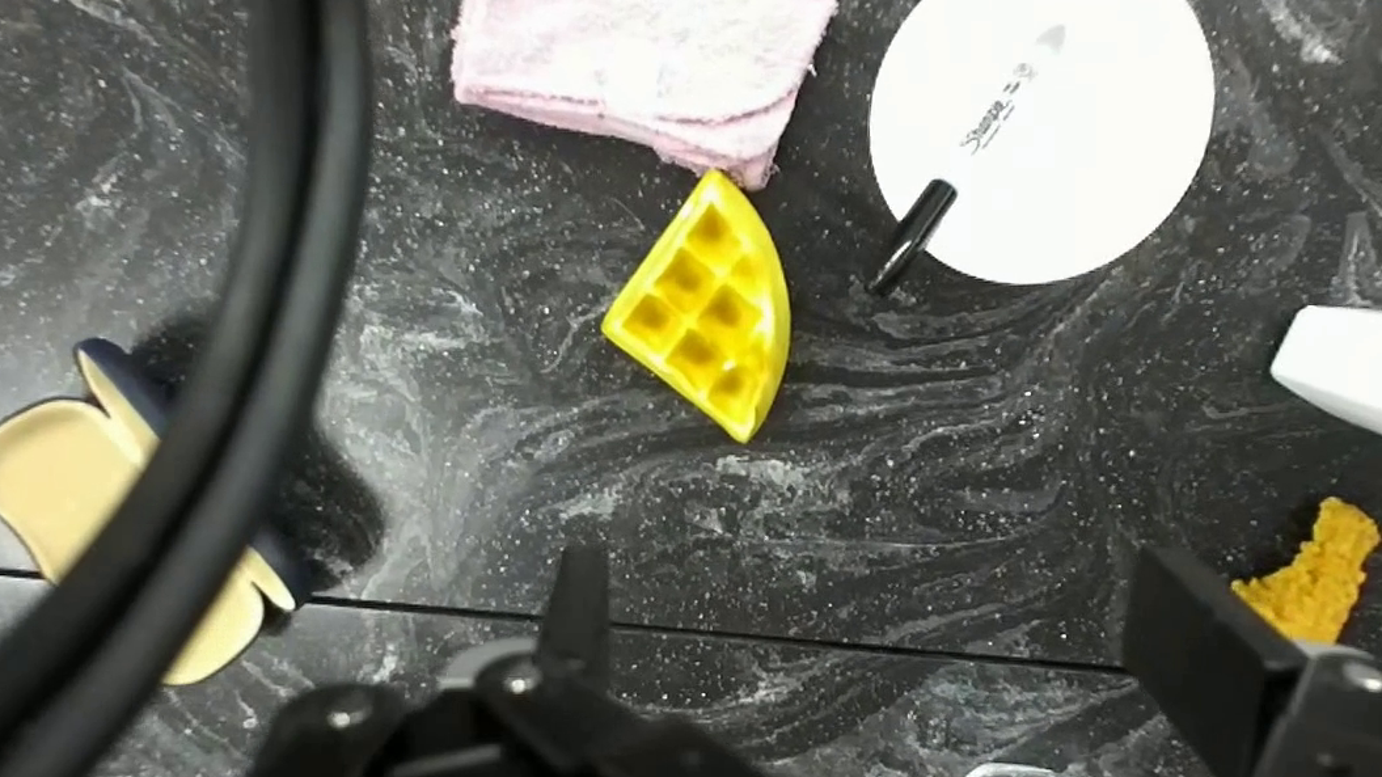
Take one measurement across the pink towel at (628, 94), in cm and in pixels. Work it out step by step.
Actual size ≈ 13.7 cm
Edges: (456, 94), (795, 94)
Apparent size = 795 - 456 = 339 px
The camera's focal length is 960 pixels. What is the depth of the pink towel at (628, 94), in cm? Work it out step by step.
Depth = focal length × actual size / apparent size = 960 × 13.7 / 339 = 38.8 cm
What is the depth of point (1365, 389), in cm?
34.6
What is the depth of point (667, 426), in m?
0.444
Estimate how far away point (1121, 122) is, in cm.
35.7
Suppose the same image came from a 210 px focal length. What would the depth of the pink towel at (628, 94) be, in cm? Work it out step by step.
Depth = focal length × actual size / apparent size = 210 × 13.7 / 339 = 8.5 cm
